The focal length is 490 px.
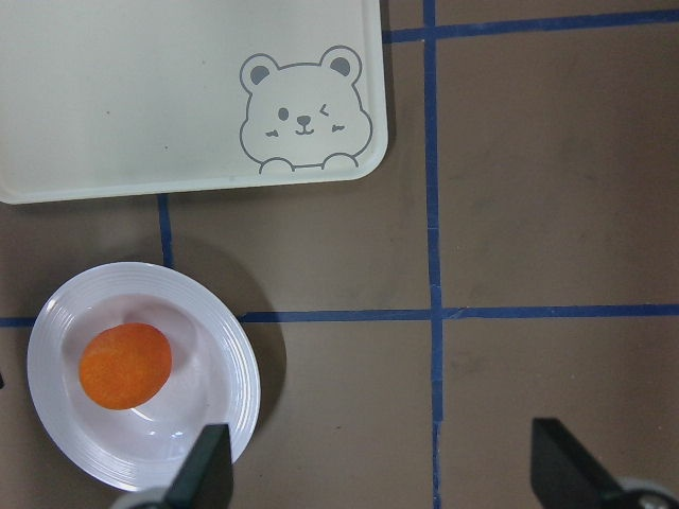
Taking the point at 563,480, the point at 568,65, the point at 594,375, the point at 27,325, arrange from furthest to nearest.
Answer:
the point at 27,325 → the point at 594,375 → the point at 568,65 → the point at 563,480

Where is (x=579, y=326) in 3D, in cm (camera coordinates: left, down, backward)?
(-20.9, 6.3, -43.3)

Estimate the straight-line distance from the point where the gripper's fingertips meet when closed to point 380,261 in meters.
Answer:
0.289

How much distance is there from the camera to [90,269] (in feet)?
1.445

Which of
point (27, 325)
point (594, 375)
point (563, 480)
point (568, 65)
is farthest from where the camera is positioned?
point (27, 325)

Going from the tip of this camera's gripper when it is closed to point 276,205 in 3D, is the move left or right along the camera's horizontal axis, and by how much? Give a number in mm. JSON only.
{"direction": "left", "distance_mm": 71}

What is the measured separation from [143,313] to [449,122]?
32.6 centimetres

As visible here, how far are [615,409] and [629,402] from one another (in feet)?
0.044

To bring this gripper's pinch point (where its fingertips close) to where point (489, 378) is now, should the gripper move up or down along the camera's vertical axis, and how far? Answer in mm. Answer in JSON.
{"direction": "down", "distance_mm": 55}

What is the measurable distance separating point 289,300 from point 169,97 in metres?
0.212

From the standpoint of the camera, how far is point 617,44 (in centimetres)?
39.5

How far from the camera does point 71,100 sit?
1.471ft

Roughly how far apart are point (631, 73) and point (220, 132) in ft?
1.138

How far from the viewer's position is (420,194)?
0.430 metres

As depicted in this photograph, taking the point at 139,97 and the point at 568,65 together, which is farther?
the point at 139,97

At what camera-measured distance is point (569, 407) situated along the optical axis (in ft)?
1.460

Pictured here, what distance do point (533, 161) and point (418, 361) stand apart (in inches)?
7.95

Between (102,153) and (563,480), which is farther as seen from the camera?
(102,153)

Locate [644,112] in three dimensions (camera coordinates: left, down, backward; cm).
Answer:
(-24.7, -11.6, -40.0)

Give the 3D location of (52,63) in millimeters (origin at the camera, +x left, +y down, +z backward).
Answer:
(262, -174, -445)

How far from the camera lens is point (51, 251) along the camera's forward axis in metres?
0.479

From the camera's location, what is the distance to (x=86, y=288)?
1.465ft

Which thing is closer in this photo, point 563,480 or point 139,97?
point 563,480

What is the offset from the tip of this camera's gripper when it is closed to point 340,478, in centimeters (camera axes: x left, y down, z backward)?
(1.3, 16.2, -32.2)

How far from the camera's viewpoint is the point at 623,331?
0.429 m

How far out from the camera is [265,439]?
48.5cm

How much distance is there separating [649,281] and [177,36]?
1.505ft
